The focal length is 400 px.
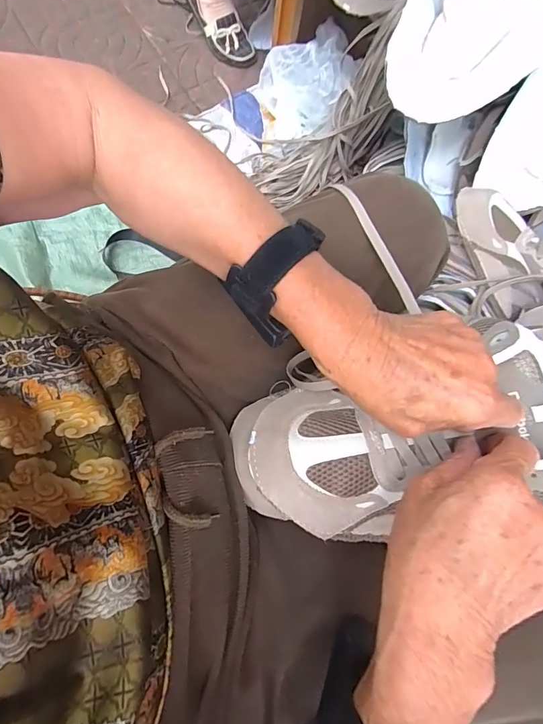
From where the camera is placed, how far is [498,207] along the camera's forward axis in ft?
1.604

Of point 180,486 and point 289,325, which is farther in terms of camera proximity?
point 180,486

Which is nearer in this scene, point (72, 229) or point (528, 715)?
point (528, 715)

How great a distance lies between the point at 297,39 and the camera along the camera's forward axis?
2.584 ft

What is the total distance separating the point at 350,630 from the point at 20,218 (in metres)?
0.366

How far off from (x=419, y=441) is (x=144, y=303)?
0.841 ft

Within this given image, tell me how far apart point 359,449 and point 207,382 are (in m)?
0.137

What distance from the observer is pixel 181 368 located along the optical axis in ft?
1.158

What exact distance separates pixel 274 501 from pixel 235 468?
0.059 m

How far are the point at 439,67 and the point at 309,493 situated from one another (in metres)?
0.547

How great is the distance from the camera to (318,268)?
245 mm

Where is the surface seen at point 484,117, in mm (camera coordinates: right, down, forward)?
(330, -386, 621)

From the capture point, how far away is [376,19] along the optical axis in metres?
0.594

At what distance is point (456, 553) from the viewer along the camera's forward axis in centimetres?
22.3

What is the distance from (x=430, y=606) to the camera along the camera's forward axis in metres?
0.217

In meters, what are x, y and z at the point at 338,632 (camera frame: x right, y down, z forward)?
(0.045, 0.189, 0.319)

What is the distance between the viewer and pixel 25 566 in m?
0.178

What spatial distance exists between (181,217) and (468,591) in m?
0.243

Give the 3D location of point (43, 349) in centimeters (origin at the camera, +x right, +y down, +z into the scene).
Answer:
(-12.5, -0.8, 21.2)

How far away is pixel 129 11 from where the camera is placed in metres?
0.889

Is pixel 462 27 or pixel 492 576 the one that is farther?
pixel 462 27

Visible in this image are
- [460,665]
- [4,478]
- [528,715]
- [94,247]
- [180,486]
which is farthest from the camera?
[94,247]

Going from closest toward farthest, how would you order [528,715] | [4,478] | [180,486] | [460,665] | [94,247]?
[4,478] → [460,665] → [180,486] → [528,715] → [94,247]
